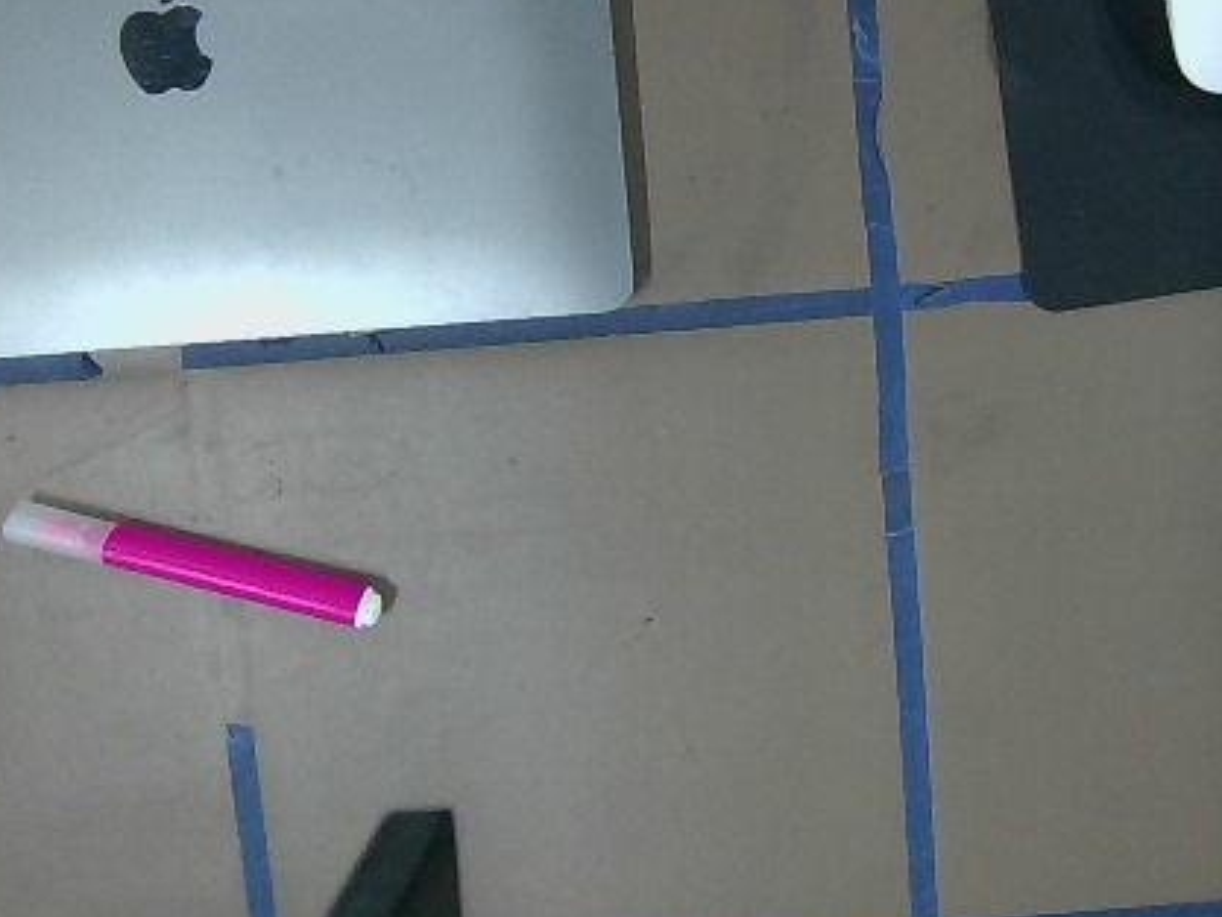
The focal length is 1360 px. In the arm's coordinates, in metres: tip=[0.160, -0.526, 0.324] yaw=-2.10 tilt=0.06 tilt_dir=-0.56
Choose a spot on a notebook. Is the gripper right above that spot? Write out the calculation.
Notebook: at (218, 10)
Going straight down, the gripper lands at: (797, 458)
Offset right in the picture ≈ -0.194 m
Offset up in the picture ≈ 0.161 m
Picture right, in the arm's axes = (cos(yaw), sin(yaw)) = (cos(-2.10), sin(-2.10)) = (-0.505, -0.863)
Picture up, in the arm's axes = (-sin(yaw), cos(yaw)) = (0.863, -0.505)
Move = offset right × picture right + offset up × picture up = -0.194 × (-0.505, -0.863) + 0.161 × (0.863, -0.505) = (0.237, 0.086) m
Target = tip + move = (0.160, -0.526) + (0.237, 0.086) = (0.397, -0.440) m
Length of the move = √(0.237² + 0.086²) = 0.252 m
Lined up (within 0.02 m)? 0.252 ≥ 0.02, so no
